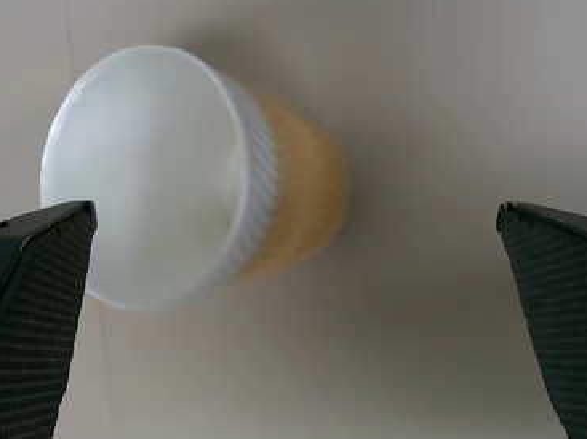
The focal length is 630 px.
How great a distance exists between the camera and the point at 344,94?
0.232 metres

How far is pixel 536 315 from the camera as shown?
0.326 feet

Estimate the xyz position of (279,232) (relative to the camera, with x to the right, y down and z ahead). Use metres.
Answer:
(-0.004, 0.003, 0.184)

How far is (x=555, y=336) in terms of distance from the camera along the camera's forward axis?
0.094 metres

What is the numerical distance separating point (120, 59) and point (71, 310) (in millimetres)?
104

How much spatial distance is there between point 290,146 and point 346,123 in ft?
0.167

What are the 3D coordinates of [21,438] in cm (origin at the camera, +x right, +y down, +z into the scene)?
(-3.2, 2.6, 7.2)

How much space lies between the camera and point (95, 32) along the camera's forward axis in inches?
11.52

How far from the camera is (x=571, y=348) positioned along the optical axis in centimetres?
9.0

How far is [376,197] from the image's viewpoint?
0.224 meters

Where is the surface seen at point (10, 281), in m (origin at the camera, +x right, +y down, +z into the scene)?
(-0.031, 0.007, 0.067)

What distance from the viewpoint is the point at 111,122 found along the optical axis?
18.0cm

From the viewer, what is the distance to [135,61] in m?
0.172

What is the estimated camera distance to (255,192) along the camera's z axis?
0.162 meters
